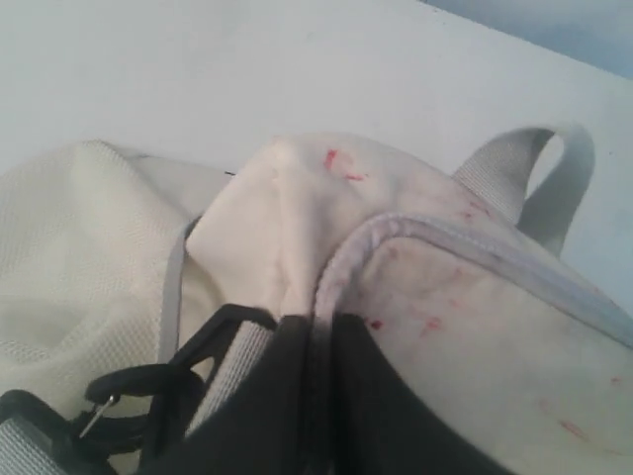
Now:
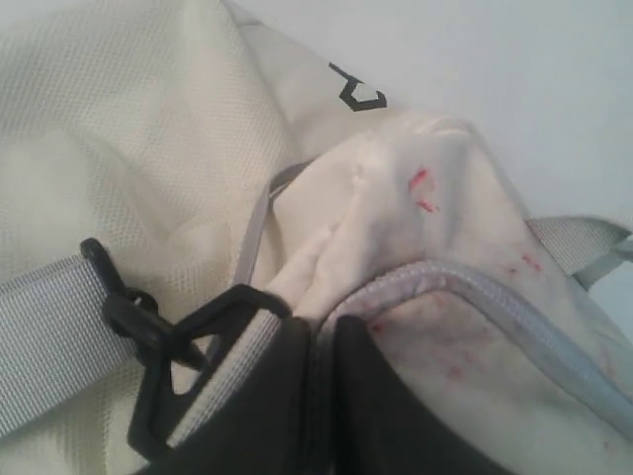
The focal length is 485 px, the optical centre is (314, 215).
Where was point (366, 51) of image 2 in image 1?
[237, 155]
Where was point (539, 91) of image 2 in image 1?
[417, 137]
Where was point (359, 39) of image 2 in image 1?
[227, 146]
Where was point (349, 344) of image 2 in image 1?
on the gripper
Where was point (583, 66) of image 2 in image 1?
[451, 104]
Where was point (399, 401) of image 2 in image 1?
on the gripper
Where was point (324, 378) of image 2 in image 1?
on the gripper
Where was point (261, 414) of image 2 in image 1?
on the gripper
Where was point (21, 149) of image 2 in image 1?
out of view
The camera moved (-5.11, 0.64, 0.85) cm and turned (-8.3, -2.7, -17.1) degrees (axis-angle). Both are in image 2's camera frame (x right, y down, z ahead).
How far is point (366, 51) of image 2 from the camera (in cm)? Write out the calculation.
Match in image 1: (237, 155)
Lens distortion: small
With the camera's turn undone = (237, 155) rotated by (8.3, 2.7, 17.1) degrees = (290, 66)
Parallax in x = 290 - 366 = -76 px
Pixels from centre = 290 - 314 = -24 px
Depth = (focal length * move right - pixels from centre * move ahead) / parallax = (485 * (-5.11) - (-24) * 0.85) / (-76) = (-2478.35 - (-20.4)) / (-76) = -2457.95 / (-76) = 32.3 cm
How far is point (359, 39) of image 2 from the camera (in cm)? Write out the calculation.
Match in image 1: (227, 146)
Lens distortion: small
With the camera's turn undone = (227, 146) rotated by (8.3, 2.7, 17.1) degrees = (283, 54)
Parallax in x = 283 - 359 = -76 px
Pixels from centre = 283 - 314 = -31 px
Depth = (focal length * move right - pixels from centre * move ahead) / parallax = (485 * (-5.11) - (-31) * 0.85) / (-76) = (-2478.35 - (-26.35)) / (-76) = -2452 / (-76) = 32.3 cm
